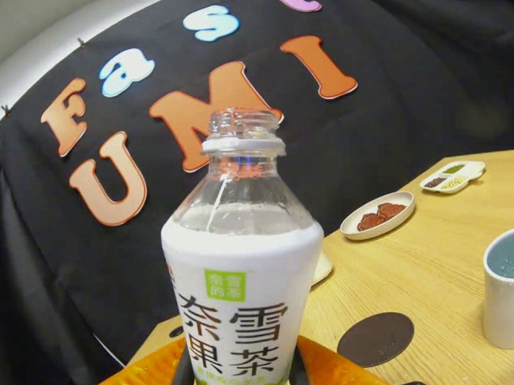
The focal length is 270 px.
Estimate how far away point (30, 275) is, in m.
0.69
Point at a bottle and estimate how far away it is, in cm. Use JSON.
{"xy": [244, 234], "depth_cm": 7.9}
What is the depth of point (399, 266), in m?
0.33
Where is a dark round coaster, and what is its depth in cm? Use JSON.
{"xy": [373, 342], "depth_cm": 22.3}
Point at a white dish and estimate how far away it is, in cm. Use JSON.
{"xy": [402, 197], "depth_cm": 52.8}
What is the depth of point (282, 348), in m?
0.10
